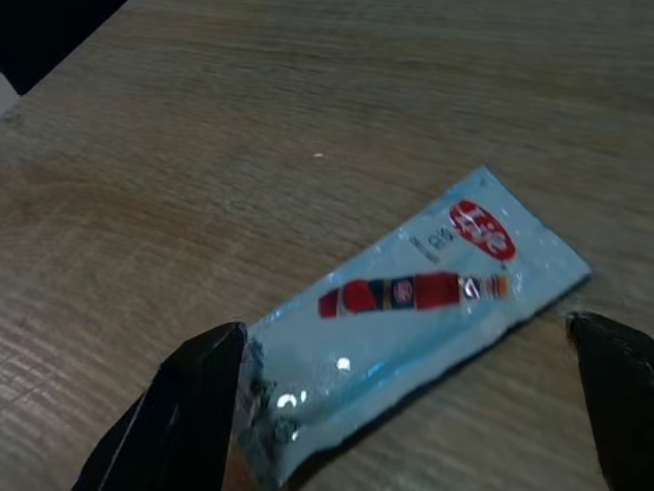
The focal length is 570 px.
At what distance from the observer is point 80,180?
0.19 m

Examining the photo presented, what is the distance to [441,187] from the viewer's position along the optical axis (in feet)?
0.47

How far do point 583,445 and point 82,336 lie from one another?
11.9 cm

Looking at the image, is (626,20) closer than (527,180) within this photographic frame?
No

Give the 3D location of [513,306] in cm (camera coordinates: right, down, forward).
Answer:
(3.7, 1.2, 11.0)

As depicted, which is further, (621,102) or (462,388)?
(621,102)

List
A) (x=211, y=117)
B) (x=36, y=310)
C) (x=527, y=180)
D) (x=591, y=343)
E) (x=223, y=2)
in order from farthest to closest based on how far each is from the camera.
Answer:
1. (x=223, y=2)
2. (x=211, y=117)
3. (x=36, y=310)
4. (x=527, y=180)
5. (x=591, y=343)

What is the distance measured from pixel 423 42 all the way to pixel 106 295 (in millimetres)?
123

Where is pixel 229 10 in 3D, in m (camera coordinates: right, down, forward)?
(-0.040, -0.098, 0.237)

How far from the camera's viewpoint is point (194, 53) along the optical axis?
223 mm

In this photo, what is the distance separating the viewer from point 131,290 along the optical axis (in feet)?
0.50

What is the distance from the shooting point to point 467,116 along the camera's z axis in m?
0.15

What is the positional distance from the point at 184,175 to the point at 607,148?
0.12m

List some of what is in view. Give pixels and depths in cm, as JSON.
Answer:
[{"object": "small white sachet", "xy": [413, 327], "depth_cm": 11.1}]

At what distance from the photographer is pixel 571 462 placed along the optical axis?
0.317 feet

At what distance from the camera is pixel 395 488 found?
0.339 ft

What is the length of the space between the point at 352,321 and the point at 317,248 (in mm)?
31

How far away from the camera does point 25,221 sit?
0.606 ft
